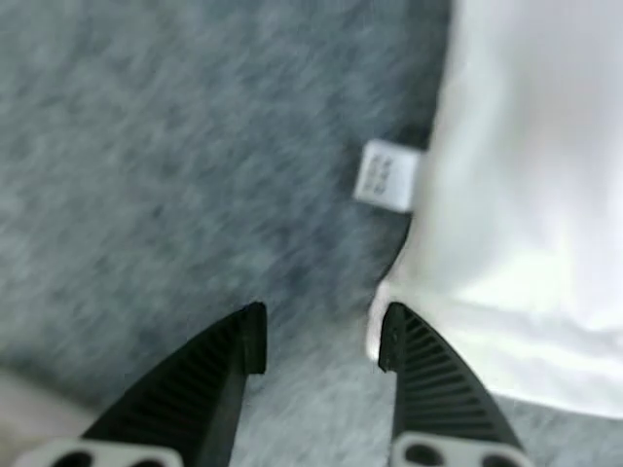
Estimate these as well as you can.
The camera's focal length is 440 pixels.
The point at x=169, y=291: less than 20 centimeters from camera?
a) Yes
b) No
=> a)
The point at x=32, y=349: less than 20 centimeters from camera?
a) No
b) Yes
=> b)
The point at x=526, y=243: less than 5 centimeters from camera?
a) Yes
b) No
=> b)
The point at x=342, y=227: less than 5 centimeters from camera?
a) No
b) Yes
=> a)
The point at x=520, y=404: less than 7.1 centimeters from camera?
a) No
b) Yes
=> a)
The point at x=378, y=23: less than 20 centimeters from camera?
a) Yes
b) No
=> a)
